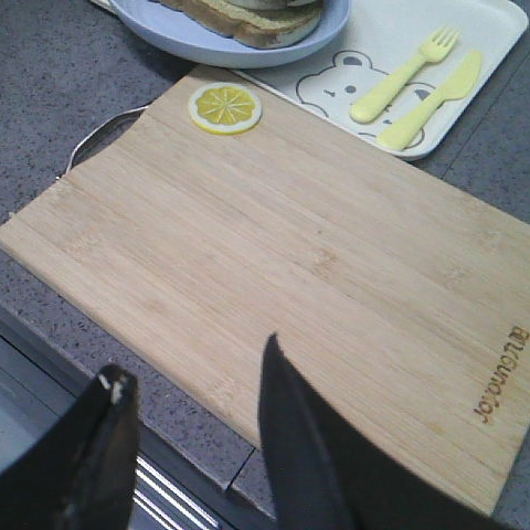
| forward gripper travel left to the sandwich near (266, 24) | 40.3 cm. |
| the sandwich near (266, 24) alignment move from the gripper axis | Right 6.3 cm, up 8.9 cm. |
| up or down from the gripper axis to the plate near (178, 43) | Up. |
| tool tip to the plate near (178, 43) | 37.1 cm. |
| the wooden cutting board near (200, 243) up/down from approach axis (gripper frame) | Down 5.1 cm. |
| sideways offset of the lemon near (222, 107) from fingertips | Right 2.4 cm. |
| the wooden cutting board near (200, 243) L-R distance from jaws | Right 0.5 cm. |
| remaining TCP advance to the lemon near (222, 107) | 34.7 cm. |
